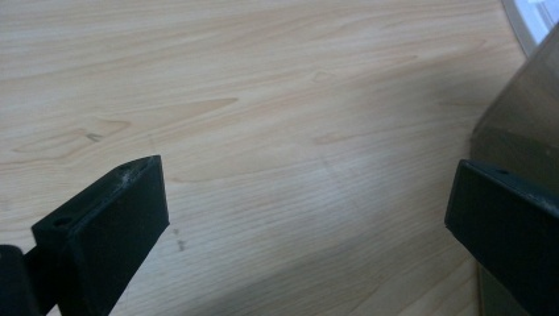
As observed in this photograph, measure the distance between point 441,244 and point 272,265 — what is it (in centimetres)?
9.5

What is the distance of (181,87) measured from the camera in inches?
8.14

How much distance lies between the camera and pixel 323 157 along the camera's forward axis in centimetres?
18.5

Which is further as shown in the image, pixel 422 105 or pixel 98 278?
pixel 422 105

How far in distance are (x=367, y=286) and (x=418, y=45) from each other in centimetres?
23.8

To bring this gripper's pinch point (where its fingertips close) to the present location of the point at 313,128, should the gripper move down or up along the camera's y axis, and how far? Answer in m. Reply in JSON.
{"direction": "up", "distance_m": 0.028}

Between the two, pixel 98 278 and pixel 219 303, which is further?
pixel 219 303

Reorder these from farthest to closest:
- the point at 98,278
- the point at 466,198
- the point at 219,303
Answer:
the point at 219,303, the point at 466,198, the point at 98,278

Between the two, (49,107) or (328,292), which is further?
(49,107)

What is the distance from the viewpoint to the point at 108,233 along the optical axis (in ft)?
0.214

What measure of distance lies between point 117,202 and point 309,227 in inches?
4.22

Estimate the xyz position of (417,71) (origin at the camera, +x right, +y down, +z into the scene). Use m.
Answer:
(0.121, -0.076, 0.250)

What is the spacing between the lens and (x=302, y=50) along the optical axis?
0.249 m

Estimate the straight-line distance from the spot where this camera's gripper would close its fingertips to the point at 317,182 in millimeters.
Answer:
62

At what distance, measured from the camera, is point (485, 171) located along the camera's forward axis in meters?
0.079

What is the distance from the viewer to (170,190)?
160mm

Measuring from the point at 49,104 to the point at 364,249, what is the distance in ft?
0.708

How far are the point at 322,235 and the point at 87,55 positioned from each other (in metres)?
0.216

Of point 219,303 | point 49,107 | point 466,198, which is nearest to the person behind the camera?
point 466,198

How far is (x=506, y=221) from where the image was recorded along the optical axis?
7.1 cm

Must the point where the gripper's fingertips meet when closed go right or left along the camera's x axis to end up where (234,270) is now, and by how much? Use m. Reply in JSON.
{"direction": "left", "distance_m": 0.032}

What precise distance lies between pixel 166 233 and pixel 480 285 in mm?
165

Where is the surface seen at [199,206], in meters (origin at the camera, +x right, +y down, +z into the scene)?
(-0.044, 0.026, 0.157)

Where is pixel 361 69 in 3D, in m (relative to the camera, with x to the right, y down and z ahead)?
(0.070, -0.076, 0.243)

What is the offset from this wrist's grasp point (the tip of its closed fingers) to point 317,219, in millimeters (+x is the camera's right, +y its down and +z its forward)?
(11, 27, 46)

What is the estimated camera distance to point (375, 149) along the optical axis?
0.193m

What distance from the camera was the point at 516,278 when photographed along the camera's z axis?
0.069 metres
